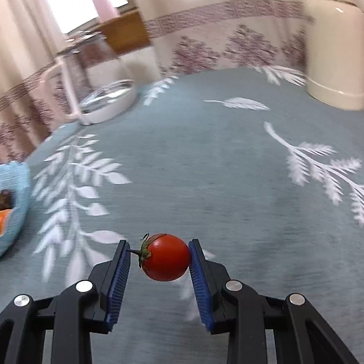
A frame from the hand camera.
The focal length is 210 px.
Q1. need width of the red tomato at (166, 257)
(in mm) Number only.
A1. 29

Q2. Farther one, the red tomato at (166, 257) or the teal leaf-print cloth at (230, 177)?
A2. teal leaf-print cloth

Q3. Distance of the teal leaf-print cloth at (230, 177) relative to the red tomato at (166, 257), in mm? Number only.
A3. 131

